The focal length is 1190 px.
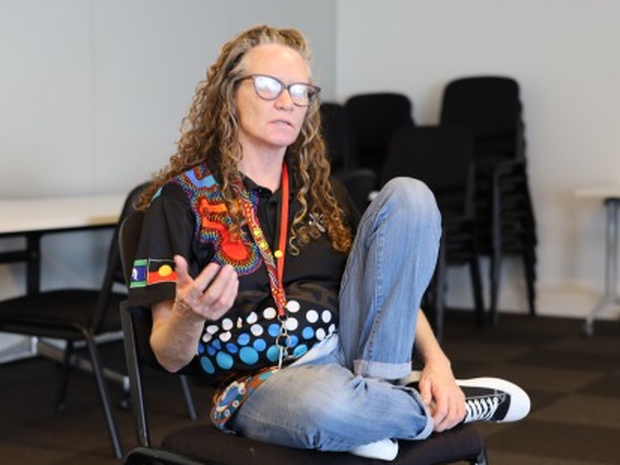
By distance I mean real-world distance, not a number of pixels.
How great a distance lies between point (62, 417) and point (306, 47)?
7.60 ft

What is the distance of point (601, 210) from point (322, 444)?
470cm

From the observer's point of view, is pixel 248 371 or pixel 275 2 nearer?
pixel 248 371

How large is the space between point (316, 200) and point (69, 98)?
10.7 feet

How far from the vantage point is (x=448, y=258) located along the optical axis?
5775 mm

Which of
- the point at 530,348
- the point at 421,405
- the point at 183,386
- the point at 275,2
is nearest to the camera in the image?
the point at 421,405

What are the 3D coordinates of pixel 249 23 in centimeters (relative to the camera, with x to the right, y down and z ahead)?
(-31, -109, 624)

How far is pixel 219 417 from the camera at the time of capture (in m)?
1.88

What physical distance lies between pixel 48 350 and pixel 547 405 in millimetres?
1808

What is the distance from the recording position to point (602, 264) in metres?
6.20

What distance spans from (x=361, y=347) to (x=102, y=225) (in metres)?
2.12

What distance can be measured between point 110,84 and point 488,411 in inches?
147

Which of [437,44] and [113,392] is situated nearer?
[113,392]

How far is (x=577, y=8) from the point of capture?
6152 millimetres

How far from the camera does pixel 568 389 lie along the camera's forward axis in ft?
14.6

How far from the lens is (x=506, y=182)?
19.8 ft

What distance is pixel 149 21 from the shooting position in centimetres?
555

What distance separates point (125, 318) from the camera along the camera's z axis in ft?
6.72

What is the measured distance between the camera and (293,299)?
6.37 ft

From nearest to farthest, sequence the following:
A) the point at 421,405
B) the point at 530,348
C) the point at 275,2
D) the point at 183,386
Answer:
the point at 421,405 → the point at 183,386 → the point at 530,348 → the point at 275,2

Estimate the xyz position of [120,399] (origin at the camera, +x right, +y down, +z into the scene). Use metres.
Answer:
(-0.67, 0.59, 4.25)

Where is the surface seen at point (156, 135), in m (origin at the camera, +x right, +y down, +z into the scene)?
(-0.72, -0.46, 5.67)

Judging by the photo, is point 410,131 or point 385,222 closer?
point 385,222
